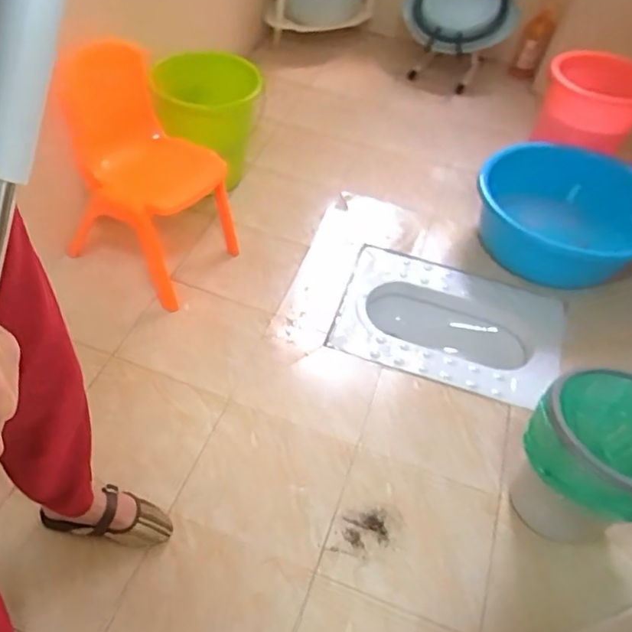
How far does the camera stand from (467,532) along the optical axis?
3.643 ft

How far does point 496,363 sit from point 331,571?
807 millimetres

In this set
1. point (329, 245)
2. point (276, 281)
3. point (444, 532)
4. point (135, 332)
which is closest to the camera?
point (444, 532)

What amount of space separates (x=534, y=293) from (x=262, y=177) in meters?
0.964

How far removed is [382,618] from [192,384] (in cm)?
62.9

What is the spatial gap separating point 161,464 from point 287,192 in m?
1.153

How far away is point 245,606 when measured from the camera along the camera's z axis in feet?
3.030

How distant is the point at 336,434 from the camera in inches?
47.93

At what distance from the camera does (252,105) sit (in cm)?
171.6

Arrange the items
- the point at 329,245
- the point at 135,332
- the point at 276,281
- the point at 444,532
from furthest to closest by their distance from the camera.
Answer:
the point at 329,245 → the point at 276,281 → the point at 135,332 → the point at 444,532

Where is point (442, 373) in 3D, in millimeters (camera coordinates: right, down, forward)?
(300, 147, 1416)

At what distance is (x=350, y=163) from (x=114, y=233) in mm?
1008

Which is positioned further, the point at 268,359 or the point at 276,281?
the point at 276,281

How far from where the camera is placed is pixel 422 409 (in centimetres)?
133.5

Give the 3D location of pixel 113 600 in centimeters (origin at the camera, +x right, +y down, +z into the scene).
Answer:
(-35.4, 50.1, 89.2)

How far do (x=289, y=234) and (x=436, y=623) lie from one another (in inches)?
45.88

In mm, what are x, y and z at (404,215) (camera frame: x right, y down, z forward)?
(271, -311, 1930)

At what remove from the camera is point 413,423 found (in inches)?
51.12

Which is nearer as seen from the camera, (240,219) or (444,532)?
(444,532)

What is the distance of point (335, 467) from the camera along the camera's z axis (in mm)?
1166

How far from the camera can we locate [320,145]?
7.194 feet

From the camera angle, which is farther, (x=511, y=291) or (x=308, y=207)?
(x=308, y=207)

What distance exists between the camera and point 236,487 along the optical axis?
1082 millimetres
